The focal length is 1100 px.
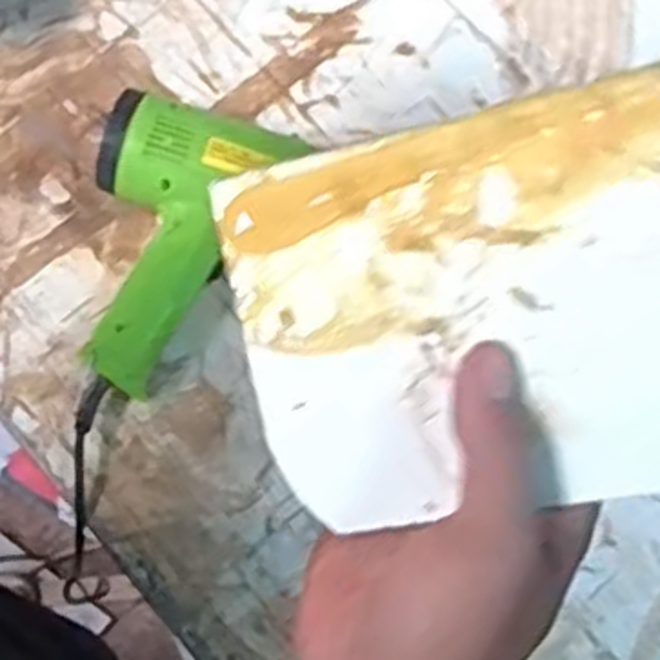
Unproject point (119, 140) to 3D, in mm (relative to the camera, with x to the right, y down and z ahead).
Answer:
(-138, -123, 716)

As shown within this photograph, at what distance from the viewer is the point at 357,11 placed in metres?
0.85

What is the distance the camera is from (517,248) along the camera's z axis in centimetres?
34.2

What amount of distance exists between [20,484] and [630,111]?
133.8 cm

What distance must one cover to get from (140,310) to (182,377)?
0.06m

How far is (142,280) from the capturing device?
2.349 ft

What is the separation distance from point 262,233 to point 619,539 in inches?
19.90

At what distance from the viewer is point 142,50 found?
2.705 ft

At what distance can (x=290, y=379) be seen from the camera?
13.95 inches

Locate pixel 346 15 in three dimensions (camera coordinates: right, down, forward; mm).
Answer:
(8, -231, 849)

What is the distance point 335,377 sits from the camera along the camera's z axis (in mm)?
352

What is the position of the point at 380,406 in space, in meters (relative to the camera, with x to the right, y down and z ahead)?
(0.015, 0.024, 0.350)

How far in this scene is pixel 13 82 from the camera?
80.0cm

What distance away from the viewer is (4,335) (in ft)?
2.42

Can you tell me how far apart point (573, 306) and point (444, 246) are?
0.04 metres

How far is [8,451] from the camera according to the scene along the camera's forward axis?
153.8cm

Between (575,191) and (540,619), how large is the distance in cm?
12.5
